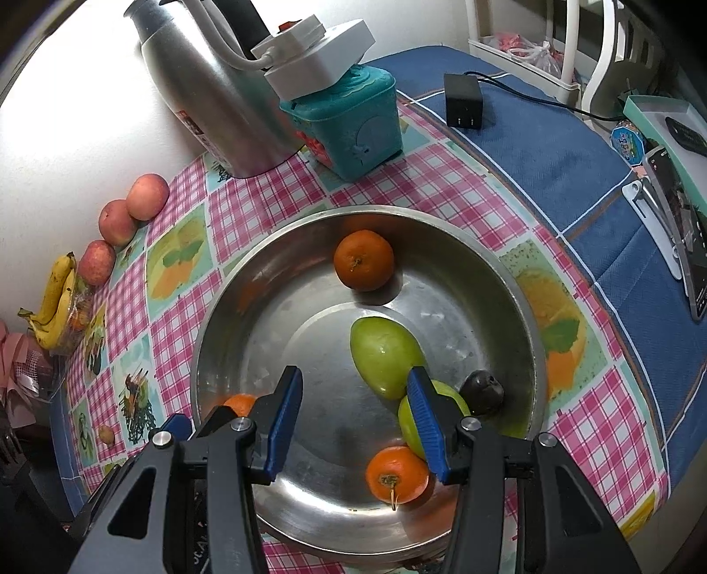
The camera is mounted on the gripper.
(1) If the arm must approach the orange at (364, 261) from the side without crossing over the dark fruit at (482, 392) in the image, should it come from the right or left?
A: left
B: right
Solution: A: left
(2) If the picture were reflected across its vertical centre line, is the dark fruit at (482, 392) then to the left or right of the orange at (364, 261)?
A: left
B: right
Solution: A: left
(3) If a banner gradually covered the image from the bottom up, which of the dark fruit at (482, 392) or the orange at (364, 261) would be hidden first?
A: the dark fruit
B: the orange
Solution: A: the dark fruit
